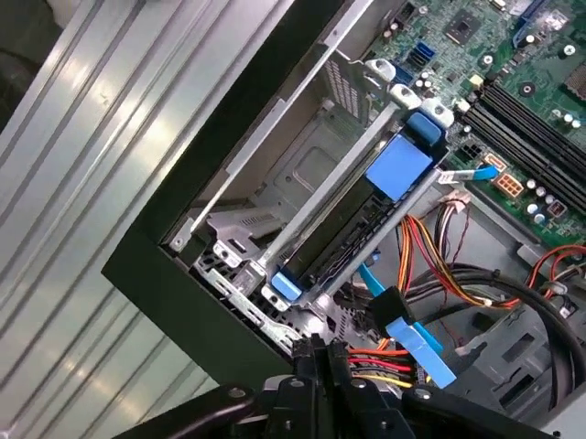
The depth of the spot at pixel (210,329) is 18.4 centimeters.
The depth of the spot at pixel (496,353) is 26.7 centimeters.
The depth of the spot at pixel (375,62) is 17.2 centimeters.
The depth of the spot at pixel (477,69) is 29.0 centimeters.
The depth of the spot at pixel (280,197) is 34.3 centimeters.
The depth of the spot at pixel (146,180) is 37.2 centimeters.
